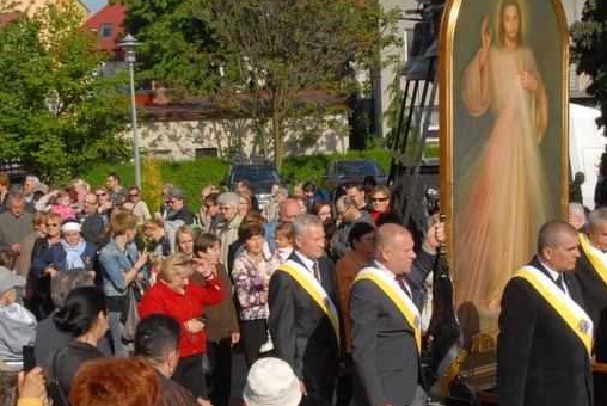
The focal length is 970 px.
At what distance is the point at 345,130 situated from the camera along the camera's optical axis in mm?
40951

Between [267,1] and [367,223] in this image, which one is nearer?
[367,223]

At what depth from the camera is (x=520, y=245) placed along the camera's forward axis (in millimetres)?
7256

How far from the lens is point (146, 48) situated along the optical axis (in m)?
46.3

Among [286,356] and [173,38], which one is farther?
[173,38]

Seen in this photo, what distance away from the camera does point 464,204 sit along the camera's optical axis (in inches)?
265

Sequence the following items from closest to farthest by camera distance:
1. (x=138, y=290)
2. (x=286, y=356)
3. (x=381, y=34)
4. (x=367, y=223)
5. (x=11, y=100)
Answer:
1. (x=286, y=356)
2. (x=367, y=223)
3. (x=138, y=290)
4. (x=11, y=100)
5. (x=381, y=34)

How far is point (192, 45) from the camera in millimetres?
37815

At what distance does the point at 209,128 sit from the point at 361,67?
7.49 meters

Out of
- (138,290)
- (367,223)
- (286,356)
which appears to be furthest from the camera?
(138,290)

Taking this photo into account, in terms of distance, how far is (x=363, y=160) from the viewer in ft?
104

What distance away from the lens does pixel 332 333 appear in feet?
21.1

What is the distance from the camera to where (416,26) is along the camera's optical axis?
8043 mm

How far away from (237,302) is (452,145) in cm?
284

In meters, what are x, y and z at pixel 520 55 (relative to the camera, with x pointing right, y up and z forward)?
(1.62, 1.10, 7.21)

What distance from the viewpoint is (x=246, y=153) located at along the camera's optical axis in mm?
41260

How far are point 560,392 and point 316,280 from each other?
187 centimetres

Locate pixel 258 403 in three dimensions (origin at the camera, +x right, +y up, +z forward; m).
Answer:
(-0.18, -0.80, 3.85)

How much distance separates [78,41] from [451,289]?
2715 cm

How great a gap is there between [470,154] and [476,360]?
4.83 feet

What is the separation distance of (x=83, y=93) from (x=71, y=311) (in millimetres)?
28472

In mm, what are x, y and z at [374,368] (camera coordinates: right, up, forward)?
(400, -930, 5414)

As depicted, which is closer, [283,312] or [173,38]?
[283,312]
